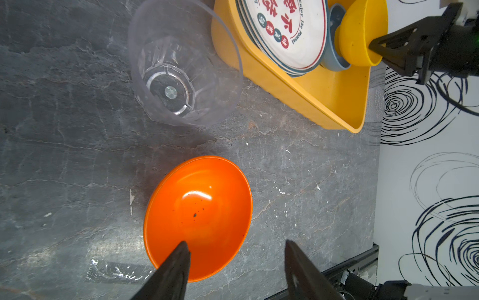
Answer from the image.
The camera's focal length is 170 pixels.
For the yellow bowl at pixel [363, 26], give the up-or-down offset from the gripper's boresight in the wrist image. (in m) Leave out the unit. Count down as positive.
-0.14
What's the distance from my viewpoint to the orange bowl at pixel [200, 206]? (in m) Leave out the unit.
0.21
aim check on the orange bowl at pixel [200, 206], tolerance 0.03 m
No
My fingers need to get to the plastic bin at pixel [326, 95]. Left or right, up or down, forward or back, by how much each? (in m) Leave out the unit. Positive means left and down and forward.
-0.21, -0.03, +0.34
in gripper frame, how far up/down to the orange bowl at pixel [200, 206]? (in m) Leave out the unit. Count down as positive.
+0.06
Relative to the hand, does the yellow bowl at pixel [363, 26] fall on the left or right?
right
